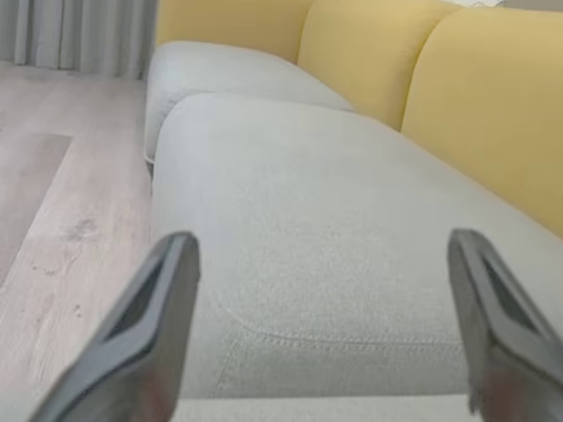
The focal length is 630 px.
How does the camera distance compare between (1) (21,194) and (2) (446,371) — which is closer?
(2) (446,371)

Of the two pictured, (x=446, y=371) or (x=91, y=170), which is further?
(x=91, y=170)

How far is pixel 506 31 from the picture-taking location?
1.255 metres

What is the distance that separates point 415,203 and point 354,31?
1294 mm

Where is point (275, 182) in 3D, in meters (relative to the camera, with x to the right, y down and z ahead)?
(-0.007, -0.038, 0.863)

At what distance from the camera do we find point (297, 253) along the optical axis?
2.177 feet

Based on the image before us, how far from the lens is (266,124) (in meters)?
1.181

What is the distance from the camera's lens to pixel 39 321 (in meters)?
1.108

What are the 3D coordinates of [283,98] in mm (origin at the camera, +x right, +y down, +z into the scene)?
(7, -285, 1608)

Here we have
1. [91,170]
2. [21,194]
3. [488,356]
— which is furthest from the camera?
[91,170]

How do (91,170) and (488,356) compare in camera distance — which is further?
(91,170)

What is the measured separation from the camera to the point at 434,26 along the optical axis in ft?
5.238

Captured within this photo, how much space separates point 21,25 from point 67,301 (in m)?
2.538

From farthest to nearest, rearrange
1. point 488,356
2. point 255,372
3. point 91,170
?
point 91,170 → point 255,372 → point 488,356

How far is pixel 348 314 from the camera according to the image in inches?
22.99

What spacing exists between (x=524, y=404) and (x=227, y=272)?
1.838 ft

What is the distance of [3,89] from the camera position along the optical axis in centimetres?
270.2

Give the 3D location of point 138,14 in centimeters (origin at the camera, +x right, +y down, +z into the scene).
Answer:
(-74.9, -103.7, 336.6)

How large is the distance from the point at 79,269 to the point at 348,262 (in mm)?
819

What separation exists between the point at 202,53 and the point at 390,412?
76.94 inches

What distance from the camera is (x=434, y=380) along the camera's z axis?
58.1cm

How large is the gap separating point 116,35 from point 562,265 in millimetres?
3046

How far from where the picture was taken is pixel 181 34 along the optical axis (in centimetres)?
266.9
